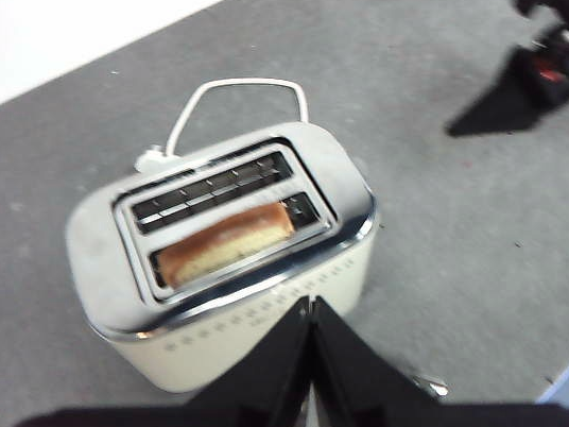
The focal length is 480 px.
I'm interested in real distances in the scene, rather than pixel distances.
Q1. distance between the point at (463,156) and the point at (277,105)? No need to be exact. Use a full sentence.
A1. From the point at (463,156) to the point at (277,105) it is 28 centimetres.

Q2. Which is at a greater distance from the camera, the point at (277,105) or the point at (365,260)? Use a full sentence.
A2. Out of the point at (277,105) and the point at (365,260), the one further from the camera is the point at (277,105).

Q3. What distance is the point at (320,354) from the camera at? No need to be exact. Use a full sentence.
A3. The depth of the point at (320,354) is 10 centimetres.

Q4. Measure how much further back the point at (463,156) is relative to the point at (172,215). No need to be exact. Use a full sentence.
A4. Subtracting the depth of the point at (172,215) from that of the point at (463,156) gives 23 centimetres.

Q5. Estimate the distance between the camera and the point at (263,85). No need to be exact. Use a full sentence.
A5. The estimated depth of the point at (263,85) from the camera is 74 centimetres.

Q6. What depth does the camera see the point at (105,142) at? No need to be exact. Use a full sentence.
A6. The camera is separated from the point at (105,142) by 69 centimetres.

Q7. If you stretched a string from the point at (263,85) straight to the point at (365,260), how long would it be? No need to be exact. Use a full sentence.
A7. The real-world distance between the point at (263,85) and the point at (365,260) is approximately 40 centimetres.

